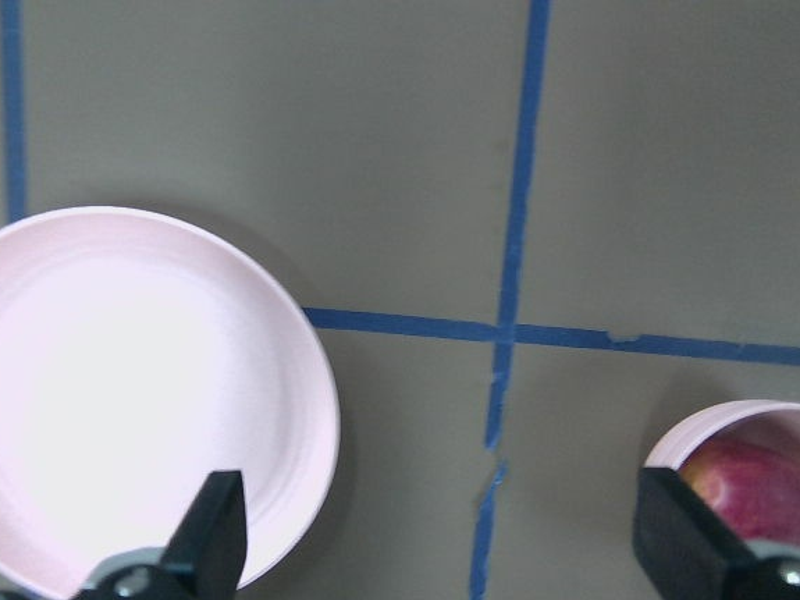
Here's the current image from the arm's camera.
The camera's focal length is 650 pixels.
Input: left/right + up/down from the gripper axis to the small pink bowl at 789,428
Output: Aligning the claw with the small pink bowl at 789,428 in the gripper's own frame takes 185 mm to the right and 44 mm down.
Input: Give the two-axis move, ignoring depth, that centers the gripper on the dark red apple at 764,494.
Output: About 153 mm to the right and 61 mm down.
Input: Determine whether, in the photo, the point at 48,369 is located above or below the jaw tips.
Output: The point at 48,369 appears above the jaw tips in the photo.
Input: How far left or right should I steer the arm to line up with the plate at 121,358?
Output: Roughly 147 mm to the left.
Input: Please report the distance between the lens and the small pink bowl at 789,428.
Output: Estimated at 327 mm.
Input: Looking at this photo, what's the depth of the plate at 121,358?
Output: Approximately 319 mm.
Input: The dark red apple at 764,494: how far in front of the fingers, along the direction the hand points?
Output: About 126 mm.
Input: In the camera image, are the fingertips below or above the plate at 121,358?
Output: In the camera image, the fingertips are below the plate at 121,358.
